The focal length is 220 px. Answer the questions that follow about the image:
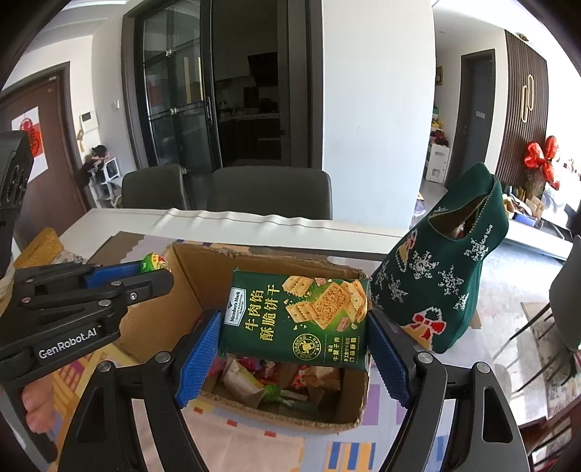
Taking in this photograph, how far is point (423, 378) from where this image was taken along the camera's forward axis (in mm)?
60

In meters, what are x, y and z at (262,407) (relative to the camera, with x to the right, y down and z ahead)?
(-0.038, 0.195, 0.225)

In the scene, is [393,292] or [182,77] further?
[182,77]

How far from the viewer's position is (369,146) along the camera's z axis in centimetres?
108.2

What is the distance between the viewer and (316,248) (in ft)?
1.606

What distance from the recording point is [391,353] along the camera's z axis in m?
0.077

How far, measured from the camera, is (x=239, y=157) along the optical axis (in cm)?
324.6

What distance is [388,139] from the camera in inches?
40.61

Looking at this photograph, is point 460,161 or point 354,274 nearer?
point 354,274

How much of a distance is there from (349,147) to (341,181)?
0.213 m

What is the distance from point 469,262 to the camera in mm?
204

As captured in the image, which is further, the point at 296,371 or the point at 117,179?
the point at 117,179

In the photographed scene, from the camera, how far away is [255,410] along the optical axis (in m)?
0.116

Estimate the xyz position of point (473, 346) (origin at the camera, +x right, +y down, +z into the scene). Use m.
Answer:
(0.304, 0.164, 0.261)

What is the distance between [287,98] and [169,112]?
2.965 ft

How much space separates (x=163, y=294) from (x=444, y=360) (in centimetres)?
37.1
